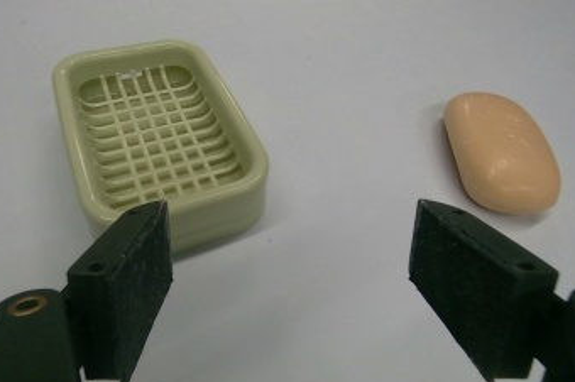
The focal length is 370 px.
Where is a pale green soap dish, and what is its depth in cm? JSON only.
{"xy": [158, 144], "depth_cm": 19.1}
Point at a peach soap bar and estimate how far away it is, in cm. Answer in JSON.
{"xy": [503, 152], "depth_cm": 20.3}
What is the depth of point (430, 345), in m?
0.161
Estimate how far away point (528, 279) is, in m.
0.064
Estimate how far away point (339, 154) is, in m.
0.223
